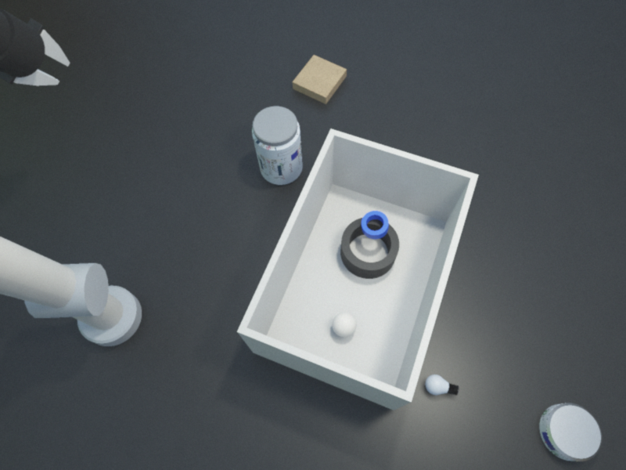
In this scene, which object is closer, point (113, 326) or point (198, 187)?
point (113, 326)

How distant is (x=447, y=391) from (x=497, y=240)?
1.019ft

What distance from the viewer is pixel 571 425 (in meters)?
0.740

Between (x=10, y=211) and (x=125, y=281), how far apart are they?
30.1 centimetres

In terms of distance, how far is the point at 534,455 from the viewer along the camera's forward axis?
755 millimetres

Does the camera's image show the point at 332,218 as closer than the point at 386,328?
No

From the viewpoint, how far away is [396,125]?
3.355 ft

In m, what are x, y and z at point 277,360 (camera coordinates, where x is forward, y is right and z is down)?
(0.797, -0.061, 0.214)

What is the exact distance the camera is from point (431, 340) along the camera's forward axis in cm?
83.3

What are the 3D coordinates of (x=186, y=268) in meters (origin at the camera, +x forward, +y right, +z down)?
(0.898, -0.242, 0.064)

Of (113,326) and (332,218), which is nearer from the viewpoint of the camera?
(113,326)

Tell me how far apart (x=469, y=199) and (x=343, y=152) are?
0.774ft

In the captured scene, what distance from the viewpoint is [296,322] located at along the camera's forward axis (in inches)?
33.38

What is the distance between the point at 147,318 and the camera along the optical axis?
2.819 ft

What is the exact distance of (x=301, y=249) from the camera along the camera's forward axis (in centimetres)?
88.1

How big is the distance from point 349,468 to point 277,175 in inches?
21.20

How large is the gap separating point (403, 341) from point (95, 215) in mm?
653

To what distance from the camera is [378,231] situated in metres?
0.841

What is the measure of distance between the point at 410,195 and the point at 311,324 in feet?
0.998

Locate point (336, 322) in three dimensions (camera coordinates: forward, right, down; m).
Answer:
(0.808, 0.041, 0.150)

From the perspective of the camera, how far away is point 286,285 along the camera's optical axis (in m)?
0.854
